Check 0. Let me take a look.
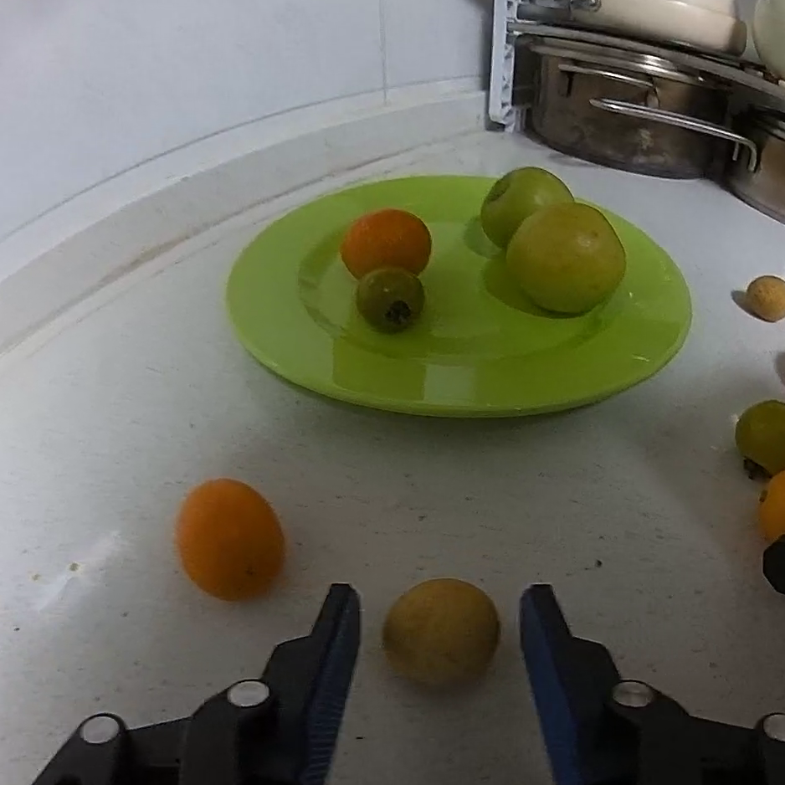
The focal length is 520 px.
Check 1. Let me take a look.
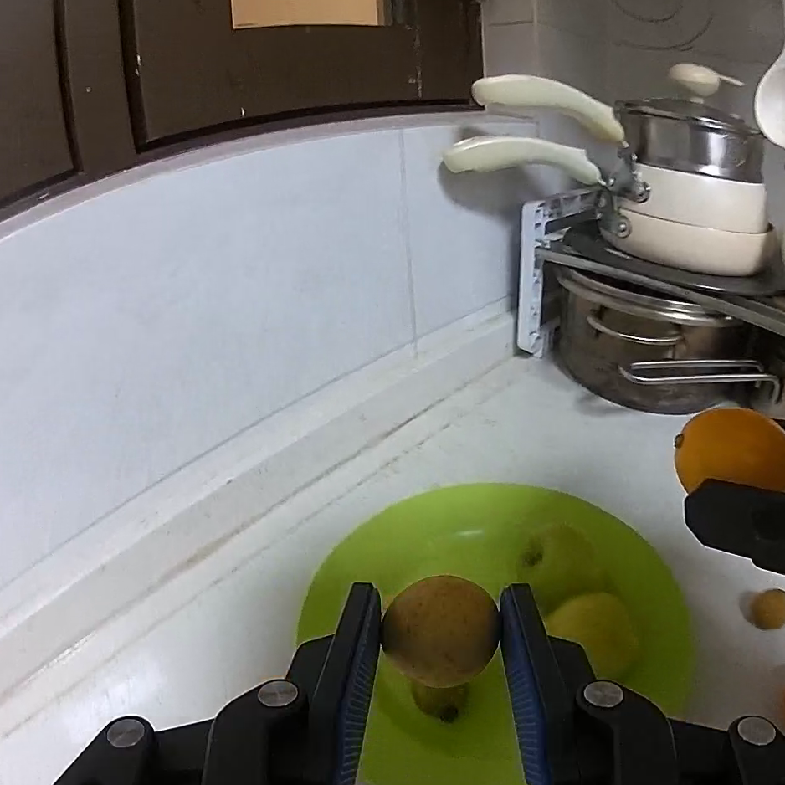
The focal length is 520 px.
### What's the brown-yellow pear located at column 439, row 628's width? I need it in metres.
0.027

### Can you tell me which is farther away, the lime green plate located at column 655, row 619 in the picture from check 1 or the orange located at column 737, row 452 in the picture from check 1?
lime green plate

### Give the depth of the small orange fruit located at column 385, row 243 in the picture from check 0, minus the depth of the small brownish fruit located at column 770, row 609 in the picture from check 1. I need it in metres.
-0.050

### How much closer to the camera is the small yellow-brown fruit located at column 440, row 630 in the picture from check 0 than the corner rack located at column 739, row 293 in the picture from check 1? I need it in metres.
0.234

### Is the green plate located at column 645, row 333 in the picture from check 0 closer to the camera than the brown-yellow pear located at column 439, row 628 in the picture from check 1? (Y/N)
N

